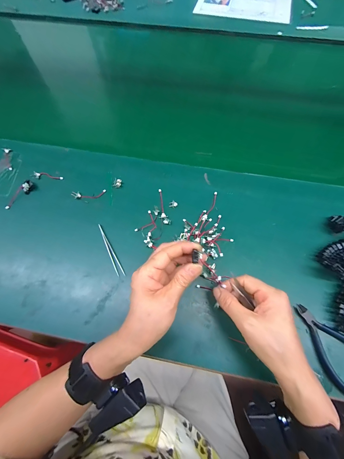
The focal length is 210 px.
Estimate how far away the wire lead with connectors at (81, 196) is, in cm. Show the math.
Edges: (71, 194), (106, 191)
Physical size across the line of sight ≈ 6.7 cm
Size in pixels = √((106 - 71)² + (194 - 191)²) = 35 px
Distance = focal length × physical size / size in pixels = 210 × 6.7 / 35 = 40.2 cm
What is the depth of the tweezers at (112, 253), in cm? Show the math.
Edges: (100, 224), (123, 275)
Physical size across the line of sight ≈ 9.7 cm
Size in pixels = √((123 - 100)² + (275 - 224)²) = 56 px
Distance = focal length × physical size / size in pixels = 210 × 9.7 / 56 = 36.4 cm
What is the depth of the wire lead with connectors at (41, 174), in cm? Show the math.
Edges: (33, 174), (64, 178)
Physical size across the line of sight ≈ 6.1 cm
Size in pixels = √((64 - 33)² + (178 - 174)²) = 31 px
Distance = focal length × physical size / size in pixels = 210 × 6.1 / 31 = 41.3 cm
